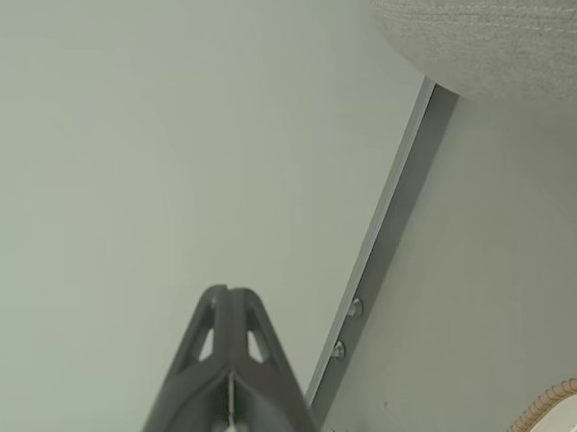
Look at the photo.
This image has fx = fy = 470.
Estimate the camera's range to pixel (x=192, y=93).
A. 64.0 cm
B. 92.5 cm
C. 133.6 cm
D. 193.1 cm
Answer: A
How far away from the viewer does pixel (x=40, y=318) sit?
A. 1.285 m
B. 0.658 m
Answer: B
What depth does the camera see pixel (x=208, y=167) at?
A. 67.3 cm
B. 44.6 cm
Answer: A
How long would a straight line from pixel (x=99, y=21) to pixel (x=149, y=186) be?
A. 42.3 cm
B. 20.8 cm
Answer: B
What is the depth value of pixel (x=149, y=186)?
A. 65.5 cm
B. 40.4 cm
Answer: A
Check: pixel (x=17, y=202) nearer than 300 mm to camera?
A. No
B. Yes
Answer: A
